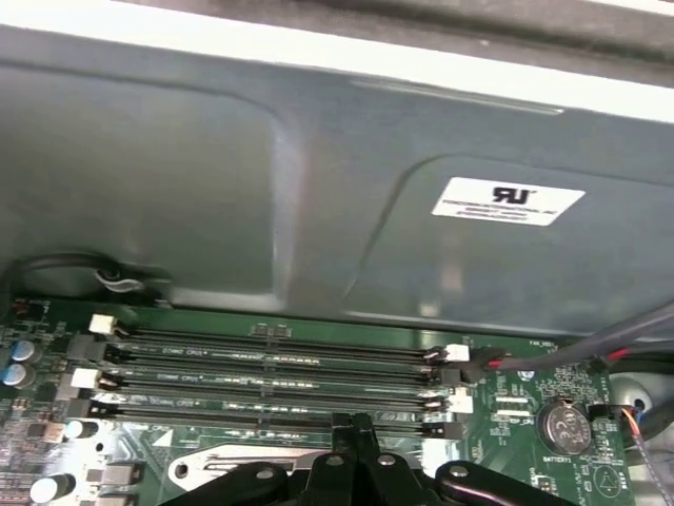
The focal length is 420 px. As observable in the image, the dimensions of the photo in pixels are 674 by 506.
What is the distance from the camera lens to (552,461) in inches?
7.03

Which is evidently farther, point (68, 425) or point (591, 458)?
point (591, 458)

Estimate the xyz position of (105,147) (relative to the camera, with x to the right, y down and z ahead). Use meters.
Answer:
(-0.050, -0.024, 0.088)

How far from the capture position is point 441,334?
192 millimetres

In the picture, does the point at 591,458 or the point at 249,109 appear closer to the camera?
the point at 249,109

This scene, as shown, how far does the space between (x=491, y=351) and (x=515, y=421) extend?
0.118 feet

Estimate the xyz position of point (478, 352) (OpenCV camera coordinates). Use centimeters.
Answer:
(6.0, 4.0, 17.7)

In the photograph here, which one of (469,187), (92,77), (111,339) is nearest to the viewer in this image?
(92,77)

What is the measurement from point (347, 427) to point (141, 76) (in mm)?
113

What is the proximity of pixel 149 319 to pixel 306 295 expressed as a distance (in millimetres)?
71

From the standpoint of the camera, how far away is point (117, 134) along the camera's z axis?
0.277ft

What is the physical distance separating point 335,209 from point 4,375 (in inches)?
5.81

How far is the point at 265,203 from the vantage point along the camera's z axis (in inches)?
4.18

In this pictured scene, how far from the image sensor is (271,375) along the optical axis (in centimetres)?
17.5

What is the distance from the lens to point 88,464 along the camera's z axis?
0.507ft

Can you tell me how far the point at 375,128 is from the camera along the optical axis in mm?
74

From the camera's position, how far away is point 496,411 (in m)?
0.184

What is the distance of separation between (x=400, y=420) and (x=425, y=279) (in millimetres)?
68

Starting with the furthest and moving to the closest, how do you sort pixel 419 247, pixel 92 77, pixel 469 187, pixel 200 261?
pixel 200 261
pixel 419 247
pixel 469 187
pixel 92 77

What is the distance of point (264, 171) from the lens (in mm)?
93

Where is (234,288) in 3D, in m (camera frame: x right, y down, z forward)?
(-0.042, 0.012, 0.170)

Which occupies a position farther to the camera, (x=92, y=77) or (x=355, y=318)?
(x=355, y=318)
